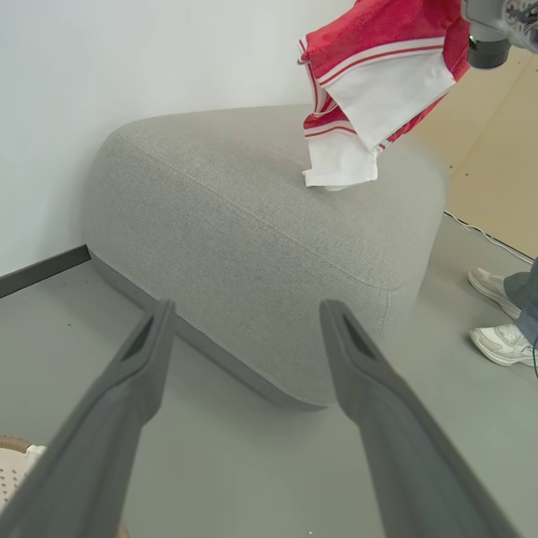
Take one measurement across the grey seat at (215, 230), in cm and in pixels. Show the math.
True size ≈ 54.6 cm
Endpoints: (86, 190), (416, 294)
Size in pixels = √((416 − 86)² + (294 − 190)²) = 346 px
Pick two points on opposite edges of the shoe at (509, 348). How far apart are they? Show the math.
True size ≈ 11.0 cm
Endpoints: (509, 324), (509, 365)
Size in pixels = 365 − 324 = 41 px
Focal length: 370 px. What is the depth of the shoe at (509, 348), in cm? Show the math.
Distance = focal length × true size / size in pixels = 370 × 11.0 / 41 = 99.3 cm
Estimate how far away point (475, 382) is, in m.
0.922
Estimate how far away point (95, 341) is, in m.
0.656
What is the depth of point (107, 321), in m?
0.697
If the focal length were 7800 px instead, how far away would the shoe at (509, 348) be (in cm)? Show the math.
Distance = focal length × true size / size in pixels = 7800 × 11.0 / 41 = 2092.7 cm
